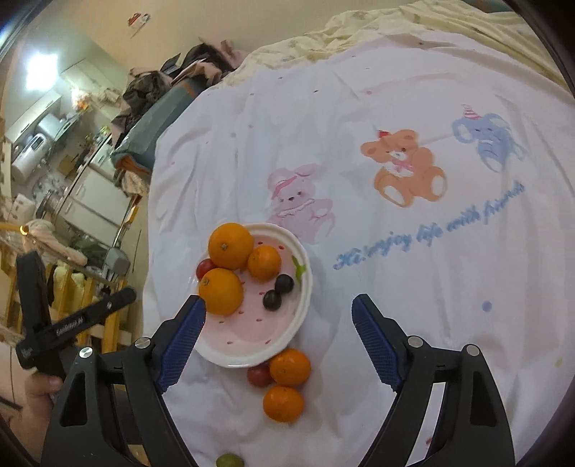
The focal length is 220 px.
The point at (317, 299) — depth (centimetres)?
around 23.8 cm

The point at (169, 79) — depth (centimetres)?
around 65.6 cm

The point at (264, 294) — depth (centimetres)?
around 28.1 cm

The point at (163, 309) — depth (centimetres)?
around 31.4 cm

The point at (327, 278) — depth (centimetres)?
around 24.1 cm

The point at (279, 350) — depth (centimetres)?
around 20.7 cm

